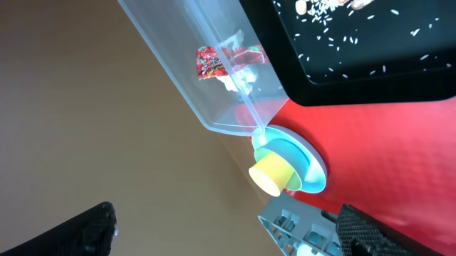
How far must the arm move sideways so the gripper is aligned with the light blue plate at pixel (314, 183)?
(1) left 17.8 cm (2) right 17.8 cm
(2) right 17.8 cm
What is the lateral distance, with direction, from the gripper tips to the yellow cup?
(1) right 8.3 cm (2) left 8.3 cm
(1) right 8.3 cm
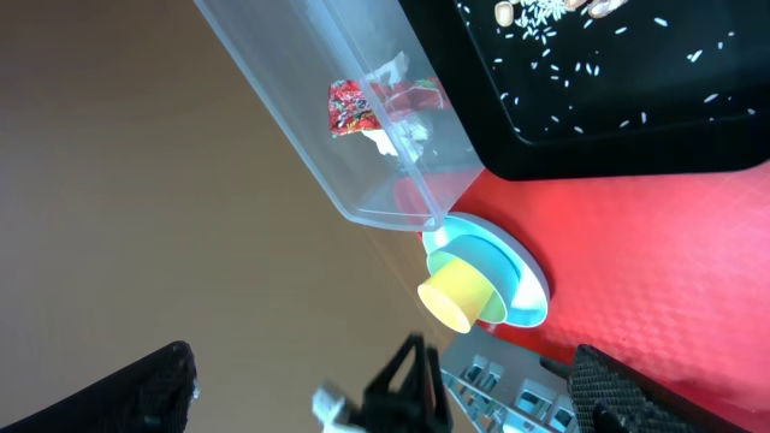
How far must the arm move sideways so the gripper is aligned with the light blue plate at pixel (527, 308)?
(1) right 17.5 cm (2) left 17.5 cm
(1) right 17.5 cm
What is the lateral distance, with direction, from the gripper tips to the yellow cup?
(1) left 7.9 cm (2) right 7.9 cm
(2) right 7.9 cm
